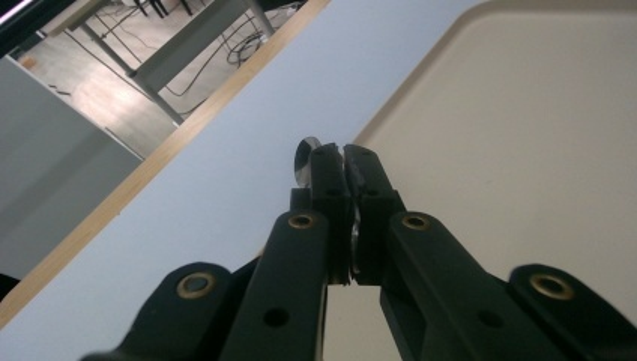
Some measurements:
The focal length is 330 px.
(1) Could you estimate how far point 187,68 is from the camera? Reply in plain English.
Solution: The distance from the camera to point 187,68 is 2.562 m.
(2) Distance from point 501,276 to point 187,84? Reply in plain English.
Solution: The real-world distance between point 187,84 and point 501,276 is approximately 2.582 m.
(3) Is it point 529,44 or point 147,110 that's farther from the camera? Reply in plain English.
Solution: Of the pair point 529,44 and point 147,110, the one farther out is point 147,110.
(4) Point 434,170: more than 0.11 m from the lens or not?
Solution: Yes
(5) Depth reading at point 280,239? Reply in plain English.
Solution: Along the camera's viewing axis, point 280,239 is 0.072 m out.
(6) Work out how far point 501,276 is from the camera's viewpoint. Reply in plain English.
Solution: In camera coordinates, point 501,276 has a depth of 0.182 m.
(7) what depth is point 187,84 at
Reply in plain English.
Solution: The camera sees point 187,84 at a depth of 2.403 m.
